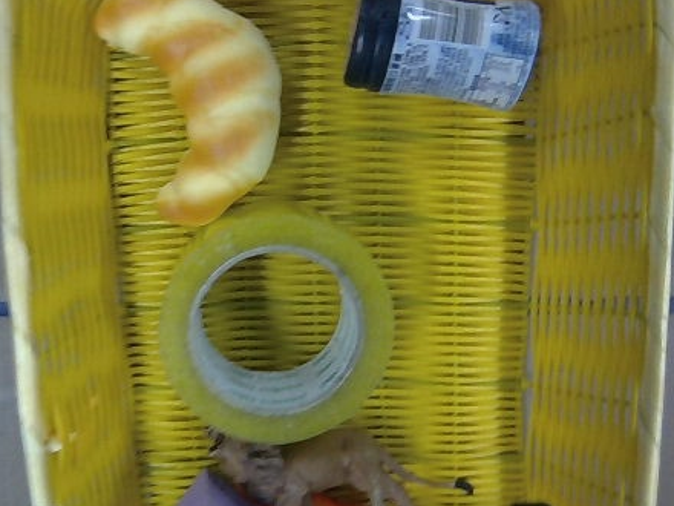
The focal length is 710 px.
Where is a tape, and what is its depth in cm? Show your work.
Position in the image: (274, 407)
Edges: (234, 434), (320, 218)
Size in the image = √((320 - 234)² + (434 - 218)²) = 232 px
True size ≈ 11.0 cm
Depth = focal length × true size / size in the image = 710 × 11.0 / 232 = 33.7 cm
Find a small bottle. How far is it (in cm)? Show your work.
Position in the image: (422, 42)
Edges: (354, 31), (533, 58)
Size in the image = √((533 - 354)² + (58 - 31)²) = 181 px
True size ≈ 7.6 cm
Depth = focal length × true size / size in the image = 710 × 7.6 / 181 = 29.8 cm
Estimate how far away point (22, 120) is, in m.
0.310
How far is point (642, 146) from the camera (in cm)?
29.4
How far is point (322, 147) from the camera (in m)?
0.357
